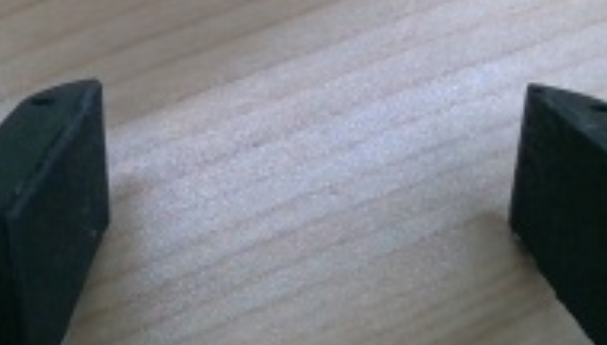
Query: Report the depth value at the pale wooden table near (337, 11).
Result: The pale wooden table near (337, 11) sits about 0.125 meters away.
